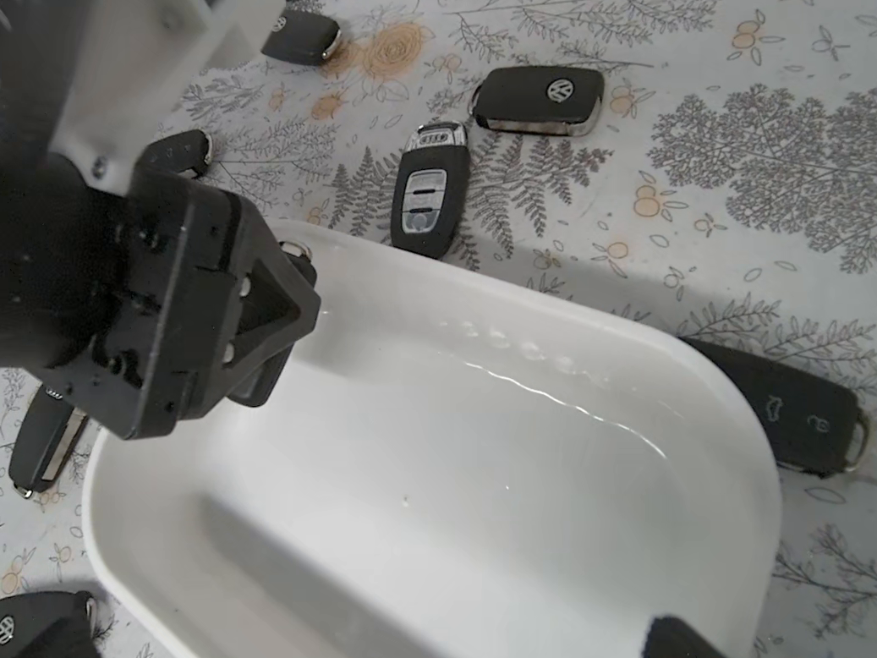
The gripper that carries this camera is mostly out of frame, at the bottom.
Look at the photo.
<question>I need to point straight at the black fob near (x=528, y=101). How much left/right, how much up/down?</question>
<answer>Right 8.4 centimetres, up 5.2 centimetres.</answer>
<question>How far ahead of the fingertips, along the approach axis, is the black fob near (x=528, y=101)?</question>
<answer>25.5 centimetres.</answer>
